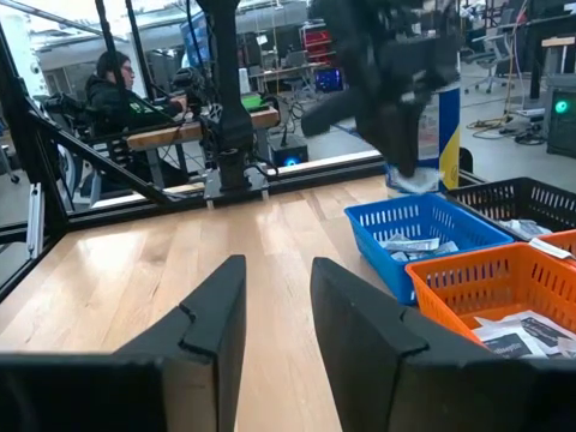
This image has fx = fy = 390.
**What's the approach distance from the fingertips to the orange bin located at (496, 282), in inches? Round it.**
9 in.

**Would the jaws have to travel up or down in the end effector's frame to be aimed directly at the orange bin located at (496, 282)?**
Down.

